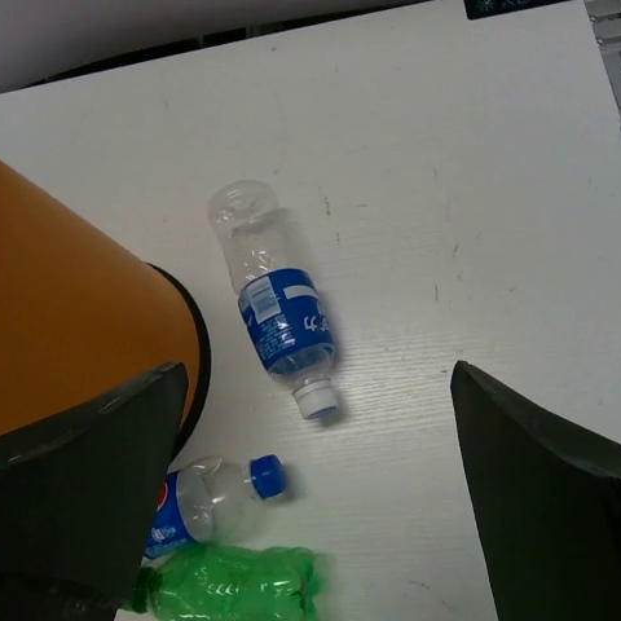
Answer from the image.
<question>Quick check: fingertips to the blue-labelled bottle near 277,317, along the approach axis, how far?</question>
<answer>Counting only the direction the gripper points, the blue-labelled bottle near 277,317 is ahead of the jaw tips by 16.6 cm.</answer>
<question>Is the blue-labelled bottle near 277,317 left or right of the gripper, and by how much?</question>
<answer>Centering the tool tip on the blue-labelled bottle near 277,317 calls for a sideways translation of 4.3 cm left.</answer>
